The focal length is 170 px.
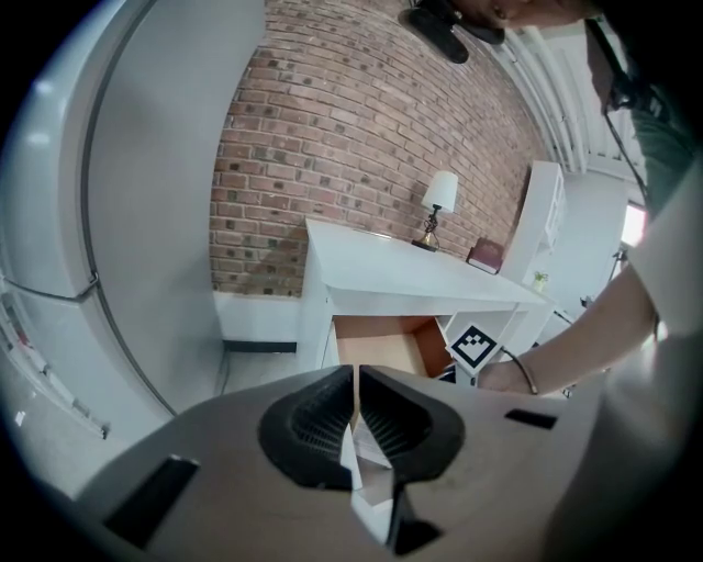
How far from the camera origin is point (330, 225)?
2.065ft

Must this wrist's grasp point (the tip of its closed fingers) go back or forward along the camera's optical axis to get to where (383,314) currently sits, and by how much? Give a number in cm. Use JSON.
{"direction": "forward", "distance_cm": 16.7}

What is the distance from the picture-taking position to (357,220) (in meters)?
0.735

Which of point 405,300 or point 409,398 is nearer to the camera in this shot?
point 409,398

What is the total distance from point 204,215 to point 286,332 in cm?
65.8

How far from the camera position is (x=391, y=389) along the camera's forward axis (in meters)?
0.072

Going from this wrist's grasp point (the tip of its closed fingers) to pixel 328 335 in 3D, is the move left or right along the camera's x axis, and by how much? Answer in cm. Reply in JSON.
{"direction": "left", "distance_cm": 4.7}

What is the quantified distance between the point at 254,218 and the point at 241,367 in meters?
0.745

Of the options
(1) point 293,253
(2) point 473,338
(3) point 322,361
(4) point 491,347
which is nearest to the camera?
(4) point 491,347

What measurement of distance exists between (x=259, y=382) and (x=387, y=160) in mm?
1237

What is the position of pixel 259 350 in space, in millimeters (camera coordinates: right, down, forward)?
(-519, 390, 819)

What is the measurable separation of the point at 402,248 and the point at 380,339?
0.326m

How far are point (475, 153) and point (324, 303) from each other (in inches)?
49.65

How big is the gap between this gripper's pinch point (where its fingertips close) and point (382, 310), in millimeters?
162

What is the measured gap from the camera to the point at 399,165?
67.0 centimetres

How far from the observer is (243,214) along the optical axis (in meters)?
0.569

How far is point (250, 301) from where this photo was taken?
0.707 m

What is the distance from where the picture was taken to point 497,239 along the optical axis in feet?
3.786

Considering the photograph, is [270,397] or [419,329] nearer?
[270,397]

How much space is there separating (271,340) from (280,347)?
0.218ft

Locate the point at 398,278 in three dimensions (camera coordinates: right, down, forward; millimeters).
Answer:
(71, -5, 253)

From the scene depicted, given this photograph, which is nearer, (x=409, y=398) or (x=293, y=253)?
(x=409, y=398)

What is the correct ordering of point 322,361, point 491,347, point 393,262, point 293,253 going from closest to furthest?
point 491,347 → point 322,361 → point 393,262 → point 293,253

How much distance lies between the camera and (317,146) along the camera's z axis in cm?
54.3

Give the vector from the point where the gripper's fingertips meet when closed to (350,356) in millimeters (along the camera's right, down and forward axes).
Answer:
(-12, 119, 252)

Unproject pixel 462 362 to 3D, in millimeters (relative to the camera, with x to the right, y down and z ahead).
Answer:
(152, 112, 189)

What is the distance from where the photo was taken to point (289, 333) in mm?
845
